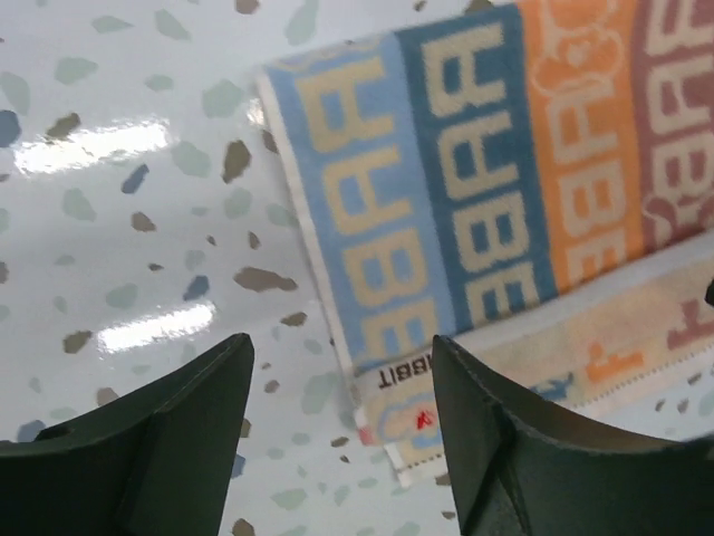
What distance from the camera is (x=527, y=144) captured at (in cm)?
22.8

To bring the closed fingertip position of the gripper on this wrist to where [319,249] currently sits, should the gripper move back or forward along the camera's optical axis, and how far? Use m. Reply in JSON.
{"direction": "forward", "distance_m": 0.075}

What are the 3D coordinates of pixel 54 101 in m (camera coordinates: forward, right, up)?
(0.185, -0.134, 0.073)

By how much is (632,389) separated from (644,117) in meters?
0.174

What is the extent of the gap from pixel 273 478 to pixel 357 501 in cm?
5.5

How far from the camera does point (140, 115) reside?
19.3 centimetres

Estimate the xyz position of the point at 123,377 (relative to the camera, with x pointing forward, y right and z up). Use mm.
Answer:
(217, -121, -54)

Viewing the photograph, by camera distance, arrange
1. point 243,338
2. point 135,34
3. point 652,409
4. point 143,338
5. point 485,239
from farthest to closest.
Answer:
point 652,409 → point 485,239 → point 143,338 → point 135,34 → point 243,338

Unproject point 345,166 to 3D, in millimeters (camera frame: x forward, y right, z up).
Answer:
(216, -9, 52)

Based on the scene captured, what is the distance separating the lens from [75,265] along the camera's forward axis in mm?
201

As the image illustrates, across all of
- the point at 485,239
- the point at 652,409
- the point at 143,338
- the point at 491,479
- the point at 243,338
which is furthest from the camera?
the point at 652,409

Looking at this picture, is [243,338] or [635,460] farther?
[243,338]

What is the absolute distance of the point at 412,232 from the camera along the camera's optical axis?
228 mm

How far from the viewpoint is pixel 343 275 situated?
22.7 centimetres

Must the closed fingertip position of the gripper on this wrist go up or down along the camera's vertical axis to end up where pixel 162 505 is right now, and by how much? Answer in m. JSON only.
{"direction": "down", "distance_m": 0.019}

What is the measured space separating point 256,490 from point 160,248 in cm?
14.6

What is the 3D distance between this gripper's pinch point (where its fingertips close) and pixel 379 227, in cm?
9.2

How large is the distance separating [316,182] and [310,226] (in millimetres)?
22

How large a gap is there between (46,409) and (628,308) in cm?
32.2

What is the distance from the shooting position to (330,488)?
25.7 centimetres

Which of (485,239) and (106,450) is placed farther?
(485,239)

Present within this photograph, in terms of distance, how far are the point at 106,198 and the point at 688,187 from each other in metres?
0.316

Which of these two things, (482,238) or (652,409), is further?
(652,409)

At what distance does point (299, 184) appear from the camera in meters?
0.214

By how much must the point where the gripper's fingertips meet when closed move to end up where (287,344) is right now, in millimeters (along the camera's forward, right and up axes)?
(83, -33, -14)

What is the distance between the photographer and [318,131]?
0.210 metres

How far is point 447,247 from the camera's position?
9.14 inches
